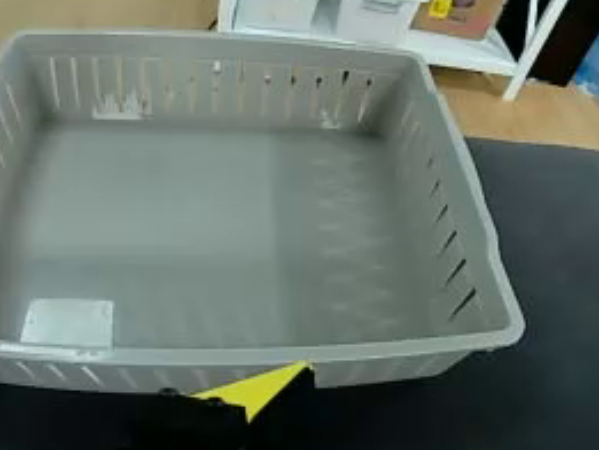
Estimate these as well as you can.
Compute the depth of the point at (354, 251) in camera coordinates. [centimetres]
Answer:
33.8 cm
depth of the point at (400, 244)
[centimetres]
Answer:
34.0 cm
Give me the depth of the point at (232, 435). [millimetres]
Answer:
78 mm
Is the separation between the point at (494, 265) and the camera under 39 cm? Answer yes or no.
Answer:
yes
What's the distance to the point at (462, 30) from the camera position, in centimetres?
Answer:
168.9 cm
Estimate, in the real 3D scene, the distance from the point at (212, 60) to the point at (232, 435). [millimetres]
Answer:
325 mm
